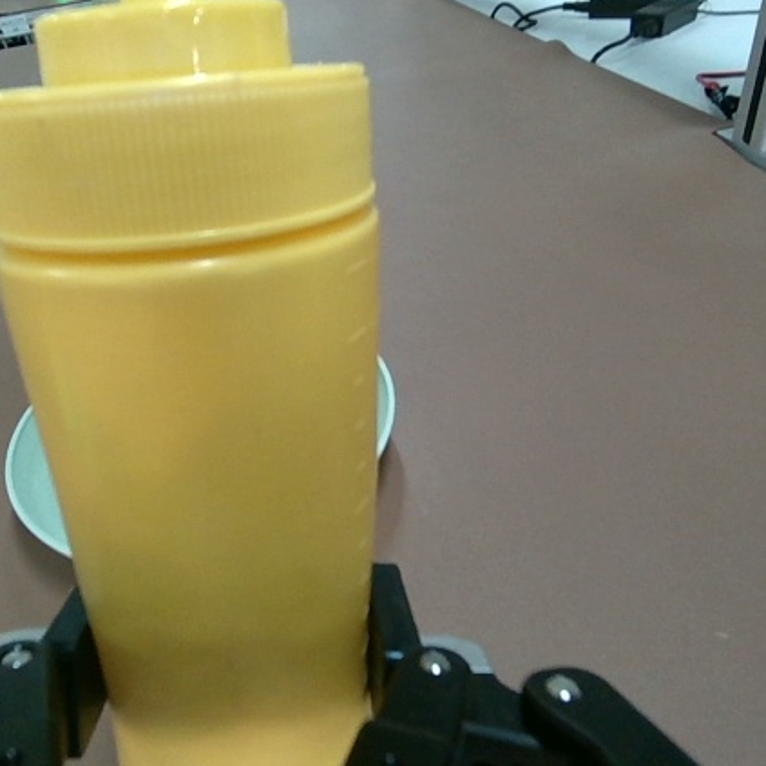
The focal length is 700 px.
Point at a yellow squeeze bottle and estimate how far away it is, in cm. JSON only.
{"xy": [180, 216], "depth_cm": 7.9}
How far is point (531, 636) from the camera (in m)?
0.263
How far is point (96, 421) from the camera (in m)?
0.091
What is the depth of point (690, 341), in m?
0.391
